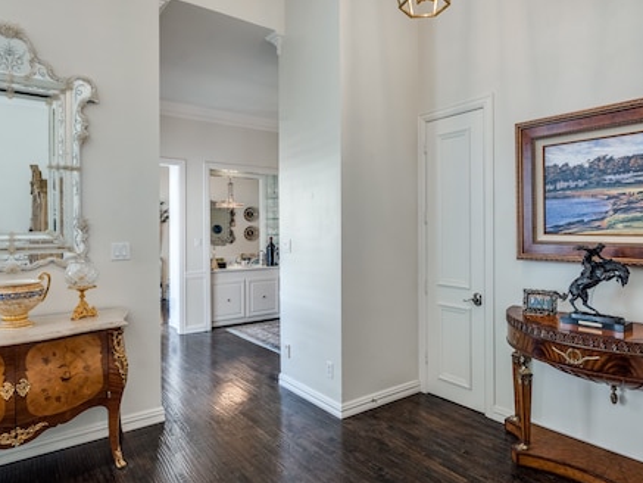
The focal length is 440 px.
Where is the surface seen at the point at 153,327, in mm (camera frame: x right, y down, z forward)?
(-1196, 623, 3337)

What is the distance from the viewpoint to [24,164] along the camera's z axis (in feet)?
9.63

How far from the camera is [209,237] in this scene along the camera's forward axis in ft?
21.2

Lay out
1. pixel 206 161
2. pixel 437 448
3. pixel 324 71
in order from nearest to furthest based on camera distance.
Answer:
1. pixel 437 448
2. pixel 324 71
3. pixel 206 161

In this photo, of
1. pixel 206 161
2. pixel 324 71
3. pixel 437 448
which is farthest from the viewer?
pixel 206 161

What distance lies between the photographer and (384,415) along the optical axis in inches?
129

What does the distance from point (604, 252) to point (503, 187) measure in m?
0.82

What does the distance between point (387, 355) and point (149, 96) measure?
2.68m

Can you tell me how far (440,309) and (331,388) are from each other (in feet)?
3.53

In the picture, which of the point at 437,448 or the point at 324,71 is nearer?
the point at 437,448

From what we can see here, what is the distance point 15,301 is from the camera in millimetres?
2615

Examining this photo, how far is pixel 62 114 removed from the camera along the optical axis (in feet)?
9.88

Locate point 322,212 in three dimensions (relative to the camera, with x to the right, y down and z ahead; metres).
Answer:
(0.03, -0.23, 3.46)

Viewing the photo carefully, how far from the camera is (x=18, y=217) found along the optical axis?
9.59ft

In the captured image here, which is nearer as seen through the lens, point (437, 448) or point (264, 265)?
point (437, 448)

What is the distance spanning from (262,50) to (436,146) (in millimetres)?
2093

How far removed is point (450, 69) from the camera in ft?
11.0

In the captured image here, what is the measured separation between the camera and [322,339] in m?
3.50

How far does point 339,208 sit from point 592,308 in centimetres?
181

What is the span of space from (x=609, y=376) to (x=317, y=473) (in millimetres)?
1674

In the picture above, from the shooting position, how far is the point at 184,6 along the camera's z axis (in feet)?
11.7

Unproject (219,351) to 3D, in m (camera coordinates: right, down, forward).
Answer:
(-1.16, 1.29, 5.32)

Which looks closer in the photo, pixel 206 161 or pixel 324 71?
pixel 324 71
